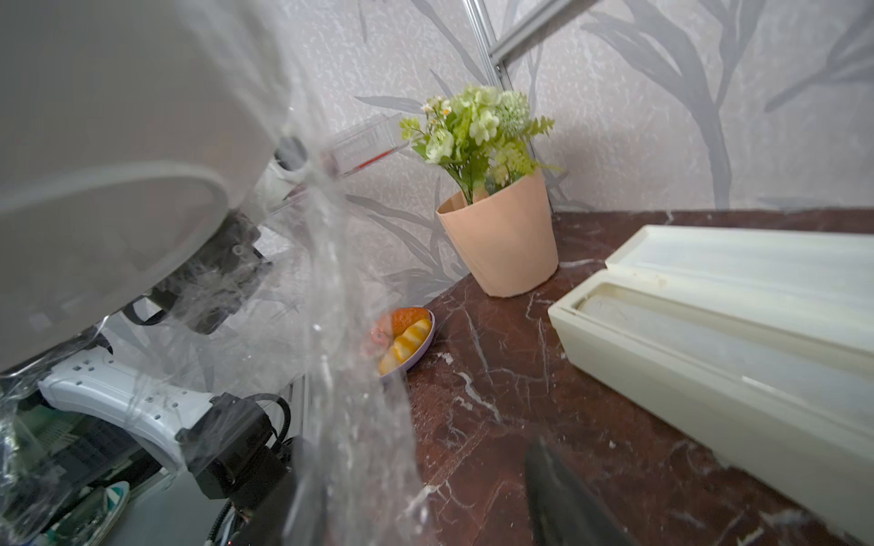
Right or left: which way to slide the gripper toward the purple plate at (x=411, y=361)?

Left.

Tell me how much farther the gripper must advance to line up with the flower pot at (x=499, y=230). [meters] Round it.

Approximately 0.41 meters.

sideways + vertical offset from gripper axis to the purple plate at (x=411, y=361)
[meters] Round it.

Left 0.03 meters; down 0.26 meters.

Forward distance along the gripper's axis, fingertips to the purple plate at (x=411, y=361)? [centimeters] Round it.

Approximately 33 centimeters.

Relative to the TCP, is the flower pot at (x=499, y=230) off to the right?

Yes.

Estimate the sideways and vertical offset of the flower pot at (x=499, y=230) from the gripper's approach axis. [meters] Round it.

Right 0.11 meters; down 0.07 meters.

